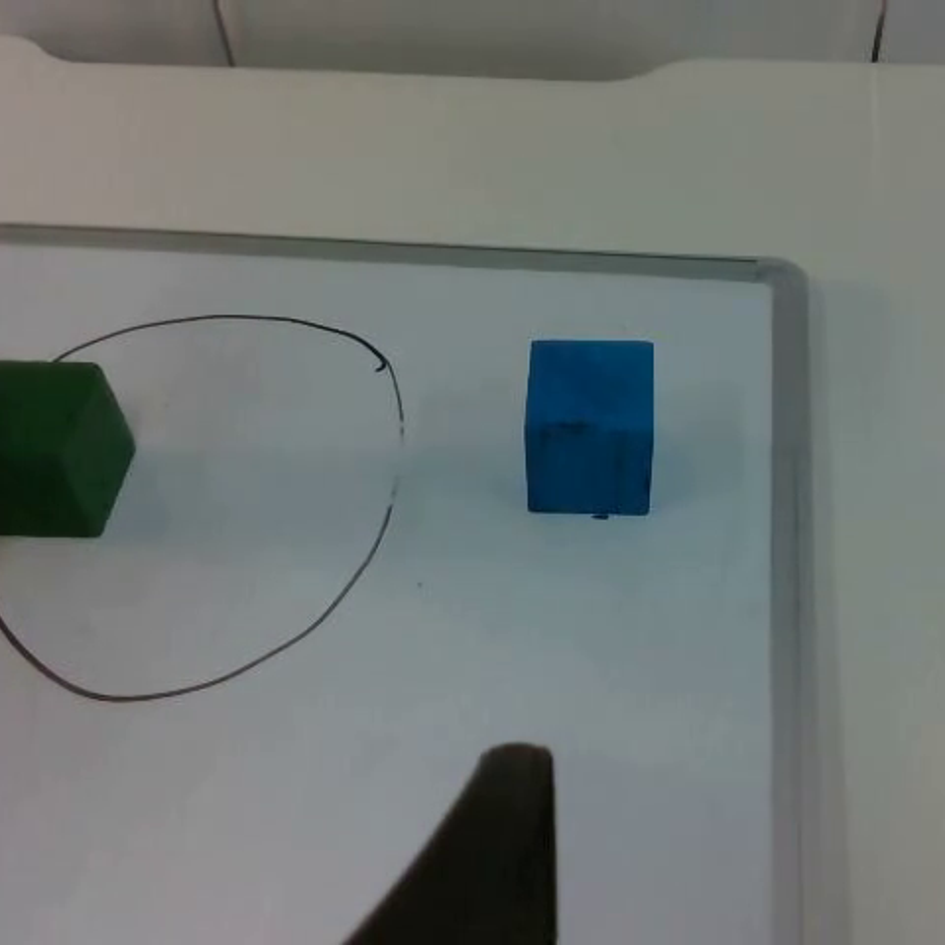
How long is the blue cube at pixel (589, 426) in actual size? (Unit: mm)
69 mm
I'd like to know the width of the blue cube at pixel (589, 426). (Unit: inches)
1.9 in
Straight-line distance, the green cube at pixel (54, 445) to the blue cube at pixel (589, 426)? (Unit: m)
0.195 m
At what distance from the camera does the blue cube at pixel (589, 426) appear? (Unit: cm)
44.5 cm
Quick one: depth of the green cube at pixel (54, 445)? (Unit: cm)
44.2 cm
